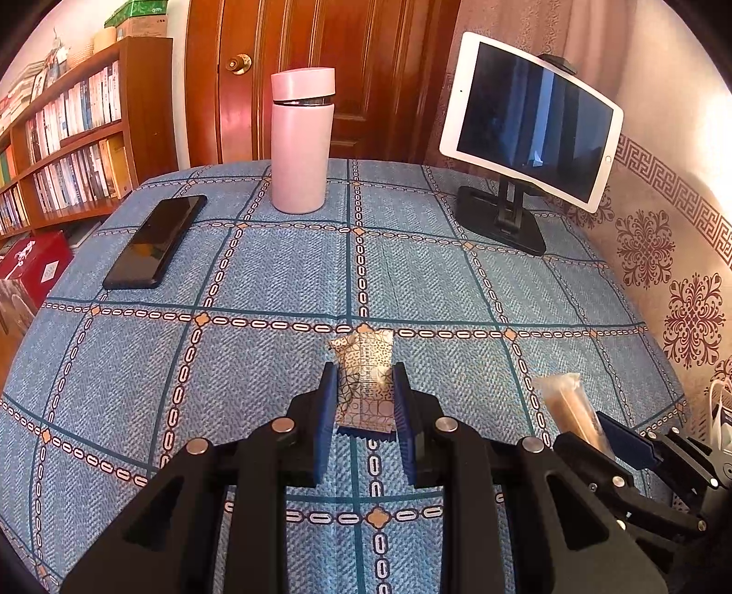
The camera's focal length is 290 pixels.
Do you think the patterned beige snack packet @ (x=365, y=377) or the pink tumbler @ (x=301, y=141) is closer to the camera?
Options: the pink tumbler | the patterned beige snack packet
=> the patterned beige snack packet
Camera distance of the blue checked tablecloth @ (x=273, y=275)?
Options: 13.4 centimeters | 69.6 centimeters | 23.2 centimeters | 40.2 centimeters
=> 23.2 centimeters
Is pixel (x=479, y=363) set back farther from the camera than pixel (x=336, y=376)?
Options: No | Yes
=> Yes
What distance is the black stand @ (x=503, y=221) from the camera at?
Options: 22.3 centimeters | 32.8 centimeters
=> 32.8 centimeters
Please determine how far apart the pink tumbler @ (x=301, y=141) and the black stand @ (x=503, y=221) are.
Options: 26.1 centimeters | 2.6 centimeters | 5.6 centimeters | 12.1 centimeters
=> 26.1 centimeters
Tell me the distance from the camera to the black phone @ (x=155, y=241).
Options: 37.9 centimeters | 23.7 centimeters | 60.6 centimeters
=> 23.7 centimeters
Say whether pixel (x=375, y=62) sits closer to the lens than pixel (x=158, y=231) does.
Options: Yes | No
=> No
